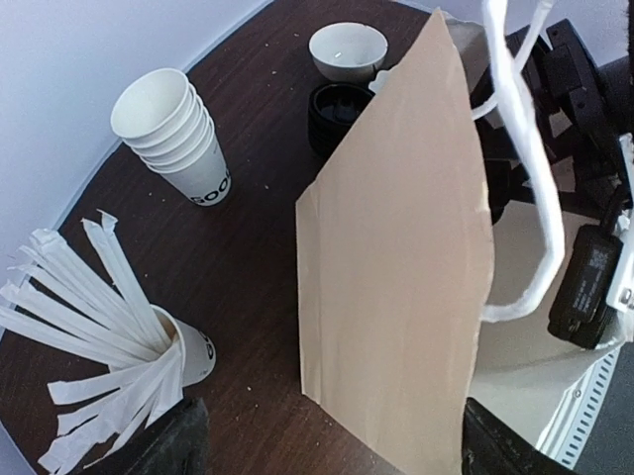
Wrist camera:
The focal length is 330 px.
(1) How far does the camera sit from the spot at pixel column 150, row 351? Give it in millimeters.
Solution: 292 millimeters
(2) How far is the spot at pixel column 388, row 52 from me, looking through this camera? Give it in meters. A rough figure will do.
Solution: 0.51 meters
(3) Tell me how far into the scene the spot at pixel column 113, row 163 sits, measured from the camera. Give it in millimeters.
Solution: 464 millimeters
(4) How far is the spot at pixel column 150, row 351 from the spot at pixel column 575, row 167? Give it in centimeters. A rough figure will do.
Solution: 37 centimeters
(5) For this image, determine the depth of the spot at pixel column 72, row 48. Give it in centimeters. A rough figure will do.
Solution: 33 centimeters
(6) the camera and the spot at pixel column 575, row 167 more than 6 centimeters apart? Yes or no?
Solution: yes
